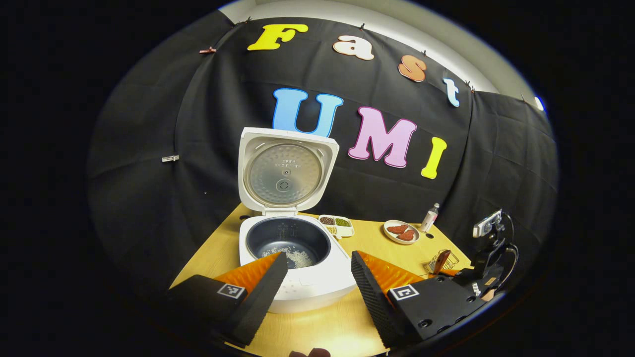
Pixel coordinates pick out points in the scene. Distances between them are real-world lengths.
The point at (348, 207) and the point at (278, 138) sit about 62.6 cm from each other.
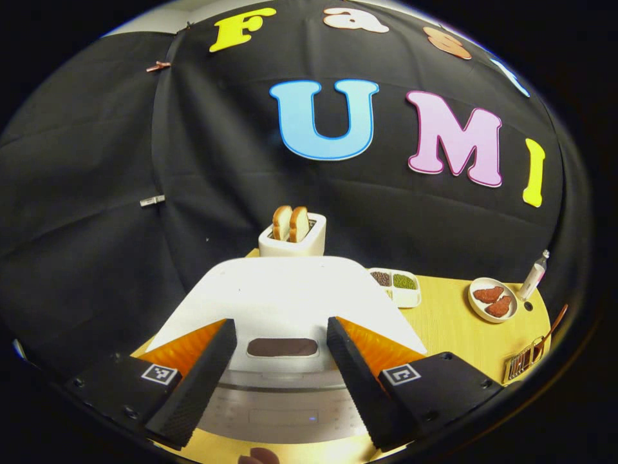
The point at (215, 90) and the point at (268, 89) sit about 20.8 cm from each other.
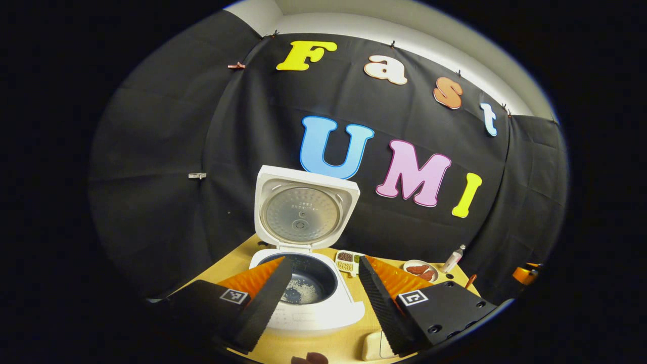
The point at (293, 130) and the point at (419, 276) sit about 96.0 cm from each other.
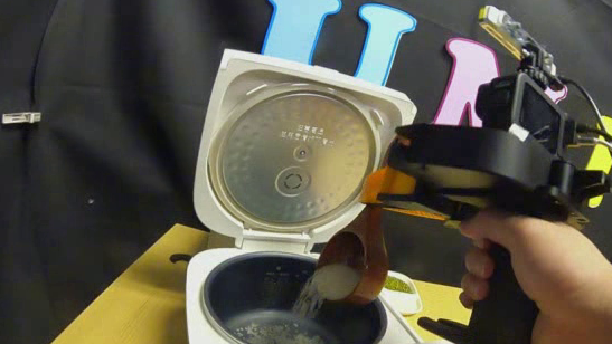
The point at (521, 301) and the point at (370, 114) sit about 29.7 cm from each other.
